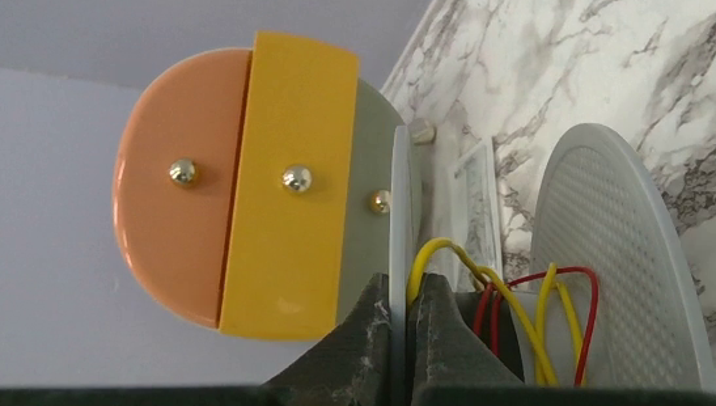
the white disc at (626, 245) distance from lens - 14 centimetres
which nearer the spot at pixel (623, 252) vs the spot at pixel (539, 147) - The spot at pixel (623, 252)
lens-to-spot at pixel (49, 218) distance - 63 centimetres
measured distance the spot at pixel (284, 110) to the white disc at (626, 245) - 32 centimetres
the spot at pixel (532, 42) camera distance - 39 centimetres
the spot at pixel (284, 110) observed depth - 43 centimetres
